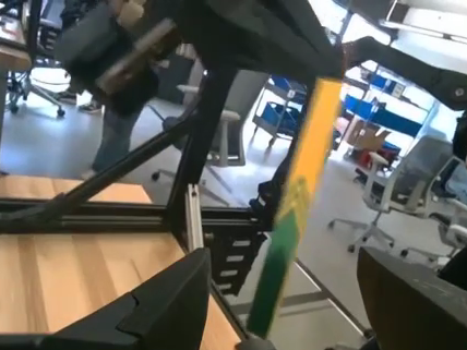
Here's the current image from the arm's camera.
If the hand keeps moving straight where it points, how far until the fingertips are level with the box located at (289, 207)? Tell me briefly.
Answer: Estimated 3.0 centimeters.
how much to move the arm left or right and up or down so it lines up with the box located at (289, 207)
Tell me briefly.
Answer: Approximately 0.2 centimeters right and 0.6 centimeters up.
